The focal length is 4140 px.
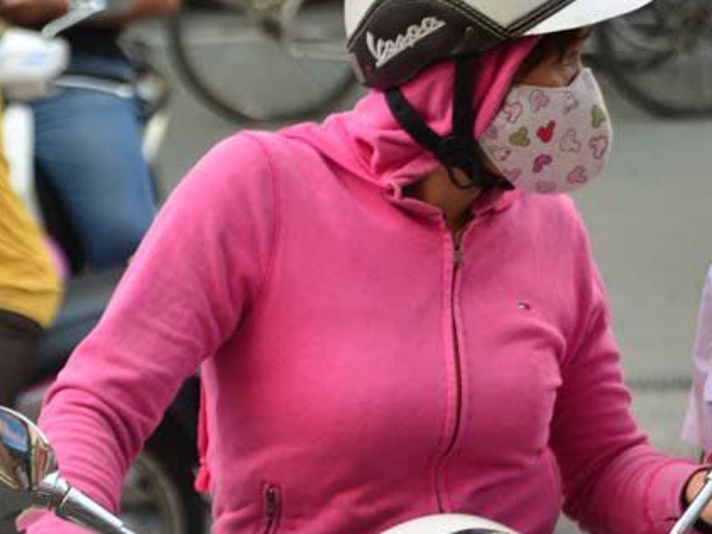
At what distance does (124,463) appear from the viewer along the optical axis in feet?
14.3

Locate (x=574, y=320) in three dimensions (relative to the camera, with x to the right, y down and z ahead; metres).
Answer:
(0.25, 0.06, 4.76)

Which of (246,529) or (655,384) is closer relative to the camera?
(246,529)

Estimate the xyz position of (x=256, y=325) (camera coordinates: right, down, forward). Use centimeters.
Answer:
(-11, 6, 446)

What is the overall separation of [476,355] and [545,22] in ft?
1.22

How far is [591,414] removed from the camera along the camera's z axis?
4915mm

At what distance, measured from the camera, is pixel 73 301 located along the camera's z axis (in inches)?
335

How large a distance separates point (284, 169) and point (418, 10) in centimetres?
27

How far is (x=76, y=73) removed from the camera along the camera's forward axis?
34.2 feet

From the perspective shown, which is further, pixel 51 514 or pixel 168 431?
pixel 168 431

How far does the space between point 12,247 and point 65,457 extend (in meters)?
3.98

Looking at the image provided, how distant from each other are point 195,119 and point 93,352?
13.0 metres

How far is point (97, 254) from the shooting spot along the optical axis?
962cm

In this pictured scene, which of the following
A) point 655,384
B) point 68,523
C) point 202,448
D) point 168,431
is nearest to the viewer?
point 68,523

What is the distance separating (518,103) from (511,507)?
455mm

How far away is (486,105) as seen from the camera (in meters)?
4.46

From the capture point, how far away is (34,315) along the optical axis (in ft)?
26.8

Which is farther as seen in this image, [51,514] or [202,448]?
[202,448]

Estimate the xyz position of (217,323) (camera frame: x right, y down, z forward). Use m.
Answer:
(-0.15, 0.06, 4.38)

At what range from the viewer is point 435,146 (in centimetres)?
447

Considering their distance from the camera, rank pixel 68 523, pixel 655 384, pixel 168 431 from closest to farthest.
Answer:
pixel 68 523 < pixel 168 431 < pixel 655 384

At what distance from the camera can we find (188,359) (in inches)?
171

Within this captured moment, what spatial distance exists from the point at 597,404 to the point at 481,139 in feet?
1.80
